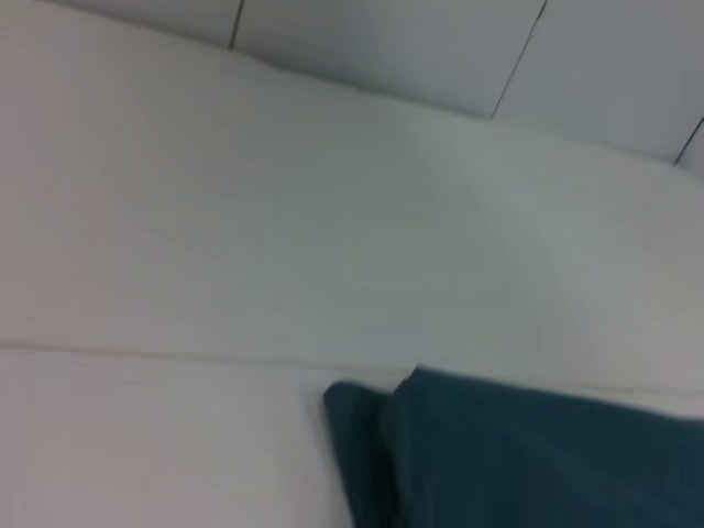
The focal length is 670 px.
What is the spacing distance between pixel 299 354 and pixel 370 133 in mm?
431

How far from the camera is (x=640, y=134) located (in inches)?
42.89

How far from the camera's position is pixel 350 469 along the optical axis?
0.318 m

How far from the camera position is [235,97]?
0.719 metres

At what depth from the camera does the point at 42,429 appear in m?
0.288

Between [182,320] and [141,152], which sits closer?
[182,320]

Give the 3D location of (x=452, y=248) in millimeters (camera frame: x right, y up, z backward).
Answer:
(92, 18, -575)

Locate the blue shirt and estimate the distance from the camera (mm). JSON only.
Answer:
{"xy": [517, 451], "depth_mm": 370}

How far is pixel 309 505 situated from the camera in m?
0.299

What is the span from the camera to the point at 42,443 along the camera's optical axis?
0.926 ft

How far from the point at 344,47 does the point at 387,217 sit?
0.392 meters

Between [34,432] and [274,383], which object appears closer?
[34,432]

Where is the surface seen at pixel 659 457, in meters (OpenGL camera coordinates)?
(0.190, -0.114, -0.409)

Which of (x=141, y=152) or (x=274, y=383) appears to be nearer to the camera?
(x=274, y=383)

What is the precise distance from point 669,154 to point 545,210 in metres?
0.527

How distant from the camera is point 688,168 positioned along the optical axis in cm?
112.5

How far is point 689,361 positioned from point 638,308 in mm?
69

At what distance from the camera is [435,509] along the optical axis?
1.018ft
